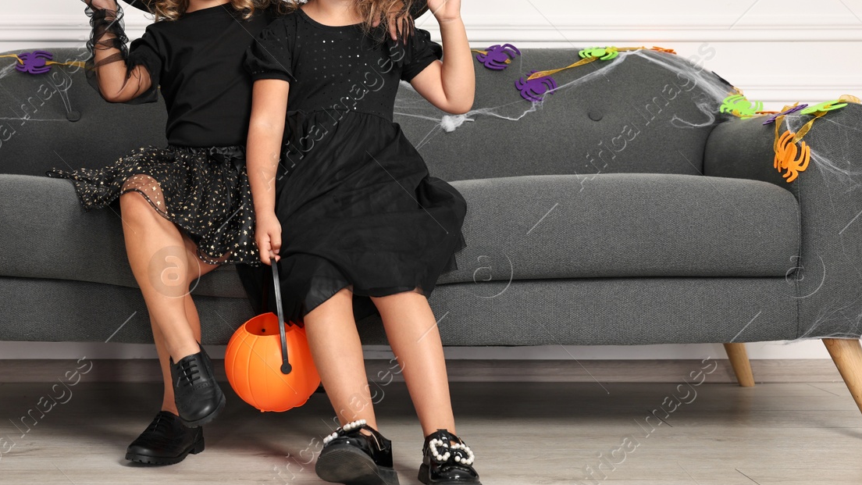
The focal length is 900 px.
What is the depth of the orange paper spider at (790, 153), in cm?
158.7
